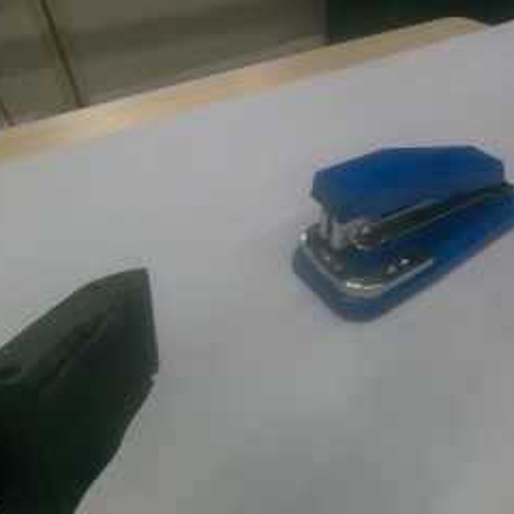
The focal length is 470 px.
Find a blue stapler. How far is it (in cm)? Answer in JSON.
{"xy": [375, 251], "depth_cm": 21.5}
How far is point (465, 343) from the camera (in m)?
0.204
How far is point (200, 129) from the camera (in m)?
0.338
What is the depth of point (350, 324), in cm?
21.1
